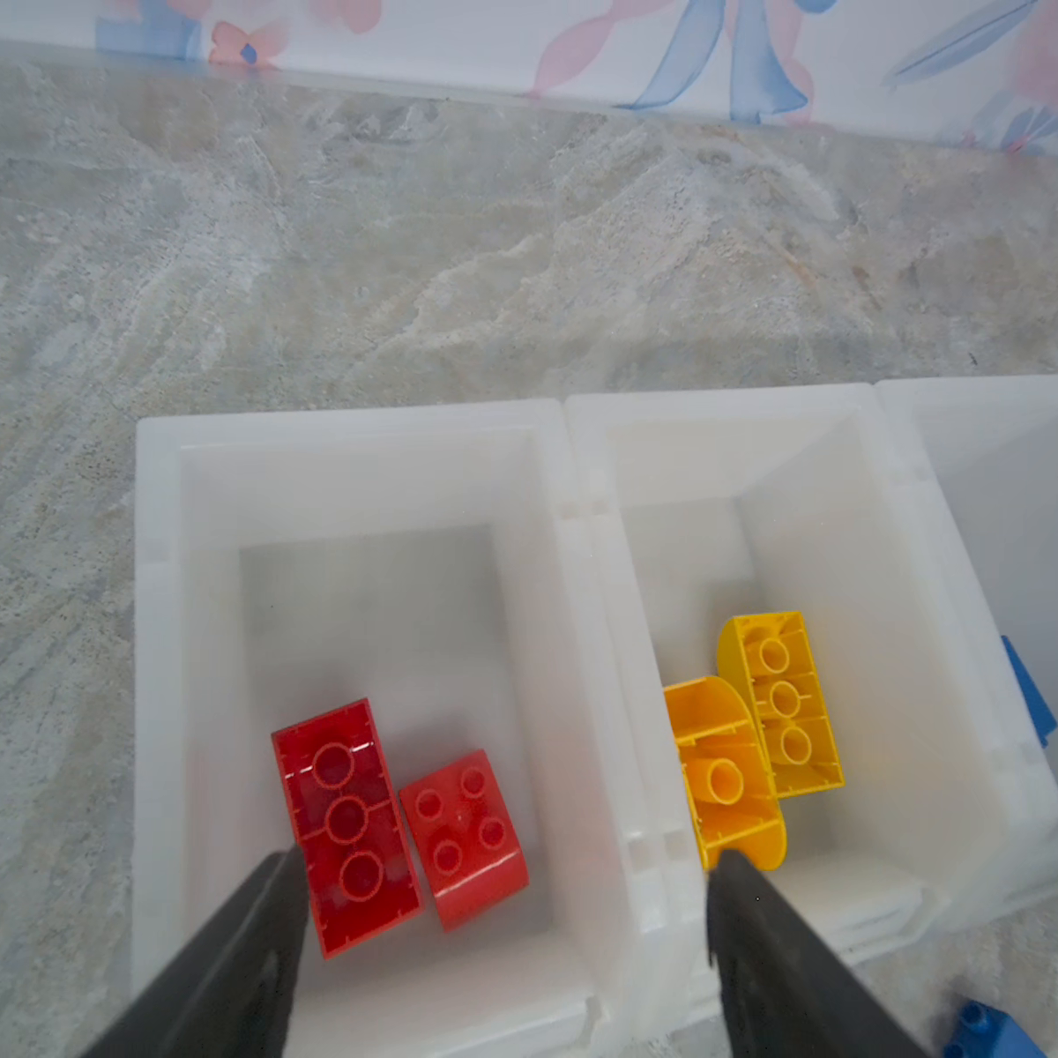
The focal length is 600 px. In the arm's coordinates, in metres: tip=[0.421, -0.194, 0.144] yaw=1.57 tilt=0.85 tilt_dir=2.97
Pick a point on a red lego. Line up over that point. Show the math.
Red lego: pixel (346, 821)
Where the gripper would land: (435, 834)
Offset right in the image ≈ -0.029 m
Offset up in the image ≈ 0.005 m
Image right, in the arm's axes = (cos(yaw), sin(yaw)) = (cos(1.57), sin(1.57)) = (0.001, 1.000)
Image up, in the arm's axes = (-sin(yaw), cos(yaw)) = (-1.000, 0.001)
Move = offset right * image right + offset up * image up = -0.029 * (0.001, 1.000) + 0.005 * (-1.000, 0.001) = (-0.005, -0.029) m
Target = tip + move = (0.421, -0.194) + (-0.005, -0.029) = (0.416, -0.223) m
Length of the move = sqrt((-0.005)^2 + (-0.029)^2) = 0.029 m
Lined up already (within 0.02 m)? 0.029 >= 0.02, so no
